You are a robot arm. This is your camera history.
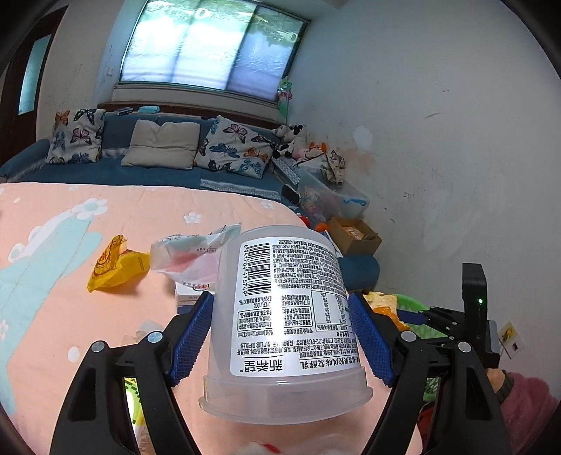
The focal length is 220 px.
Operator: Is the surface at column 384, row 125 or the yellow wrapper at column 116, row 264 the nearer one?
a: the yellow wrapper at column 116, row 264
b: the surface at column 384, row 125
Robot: a
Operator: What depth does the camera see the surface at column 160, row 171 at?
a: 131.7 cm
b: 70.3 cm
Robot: a
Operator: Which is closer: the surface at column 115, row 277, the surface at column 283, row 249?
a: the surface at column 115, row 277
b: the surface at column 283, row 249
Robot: b
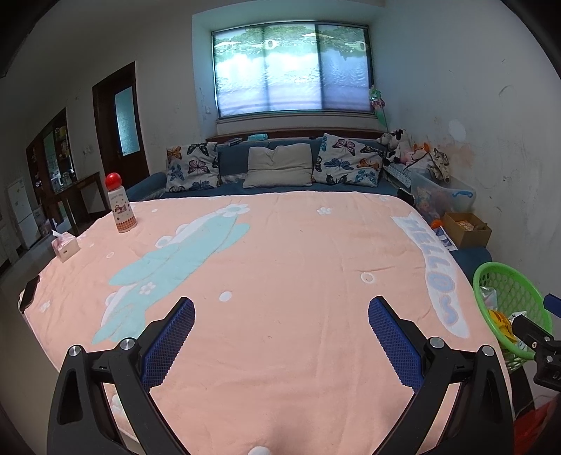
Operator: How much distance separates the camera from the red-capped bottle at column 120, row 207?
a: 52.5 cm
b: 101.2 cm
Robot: a
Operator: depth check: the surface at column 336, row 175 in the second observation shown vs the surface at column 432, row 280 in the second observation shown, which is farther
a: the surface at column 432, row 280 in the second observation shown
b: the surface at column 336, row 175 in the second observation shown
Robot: b
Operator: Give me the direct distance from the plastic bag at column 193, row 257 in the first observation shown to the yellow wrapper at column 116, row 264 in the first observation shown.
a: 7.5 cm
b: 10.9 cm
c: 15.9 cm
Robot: b
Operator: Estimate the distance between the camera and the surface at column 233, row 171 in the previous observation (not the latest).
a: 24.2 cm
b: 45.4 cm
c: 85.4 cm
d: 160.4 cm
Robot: d
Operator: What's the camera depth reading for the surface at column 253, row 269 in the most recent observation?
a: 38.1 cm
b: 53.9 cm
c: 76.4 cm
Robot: a
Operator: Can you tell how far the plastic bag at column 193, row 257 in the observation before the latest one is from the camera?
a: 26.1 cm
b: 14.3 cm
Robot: a
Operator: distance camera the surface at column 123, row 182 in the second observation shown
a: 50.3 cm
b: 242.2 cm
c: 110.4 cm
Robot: b
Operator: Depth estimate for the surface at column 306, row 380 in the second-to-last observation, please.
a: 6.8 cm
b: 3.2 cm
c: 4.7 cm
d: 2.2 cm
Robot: a
